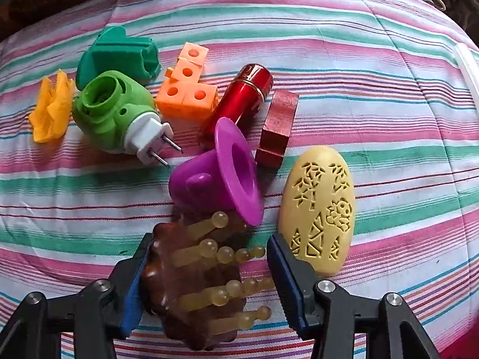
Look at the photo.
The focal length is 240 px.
What's the actual width across the dark red notched block, in m?
0.015 m
Which is the more distant of the dark red notched block and the striped bedspread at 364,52?
Options: the striped bedspread | the dark red notched block
the striped bedspread
Measure the straight-line distance from the dark red notched block at 278,122 to the striped bedspread at 364,52.
Options: 0.082 m | 0.153 m | 0.024 m | 0.044 m
0.153 m
